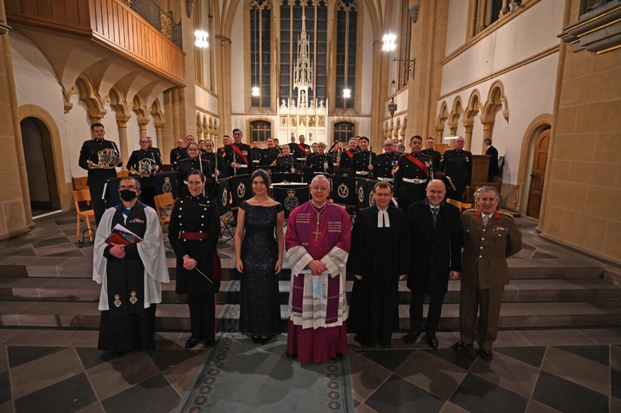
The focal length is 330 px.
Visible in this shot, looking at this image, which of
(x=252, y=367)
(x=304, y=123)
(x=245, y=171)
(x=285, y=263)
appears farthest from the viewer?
(x=304, y=123)

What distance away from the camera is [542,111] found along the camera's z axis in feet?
23.1

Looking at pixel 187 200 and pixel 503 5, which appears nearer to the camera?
pixel 187 200

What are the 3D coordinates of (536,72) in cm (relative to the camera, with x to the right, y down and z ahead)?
(490, -290, 725)

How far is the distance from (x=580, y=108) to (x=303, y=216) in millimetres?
5002

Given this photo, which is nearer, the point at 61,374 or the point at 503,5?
the point at 61,374

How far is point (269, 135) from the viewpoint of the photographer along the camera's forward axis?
22.0 meters

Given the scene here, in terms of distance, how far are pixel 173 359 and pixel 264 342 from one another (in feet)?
2.97

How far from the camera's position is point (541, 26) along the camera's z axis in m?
7.09

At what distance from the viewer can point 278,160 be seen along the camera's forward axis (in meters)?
8.16

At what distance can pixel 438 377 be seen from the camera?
3.07 m

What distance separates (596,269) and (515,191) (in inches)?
142

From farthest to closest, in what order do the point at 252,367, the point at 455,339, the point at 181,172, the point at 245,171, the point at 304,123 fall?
1. the point at 304,123
2. the point at 245,171
3. the point at 181,172
4. the point at 455,339
5. the point at 252,367

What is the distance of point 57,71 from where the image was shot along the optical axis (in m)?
7.18

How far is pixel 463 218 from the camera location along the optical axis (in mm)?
3299

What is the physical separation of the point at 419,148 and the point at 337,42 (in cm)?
1914

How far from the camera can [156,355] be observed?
334 cm

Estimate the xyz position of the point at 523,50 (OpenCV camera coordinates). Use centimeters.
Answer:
(494, -362, 775)

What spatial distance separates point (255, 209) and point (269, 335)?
1.39 m

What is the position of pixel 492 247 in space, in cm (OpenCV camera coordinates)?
(172, 39, 316)

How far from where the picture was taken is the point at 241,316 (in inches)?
135

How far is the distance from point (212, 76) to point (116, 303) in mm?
18391

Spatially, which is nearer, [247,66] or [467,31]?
[467,31]
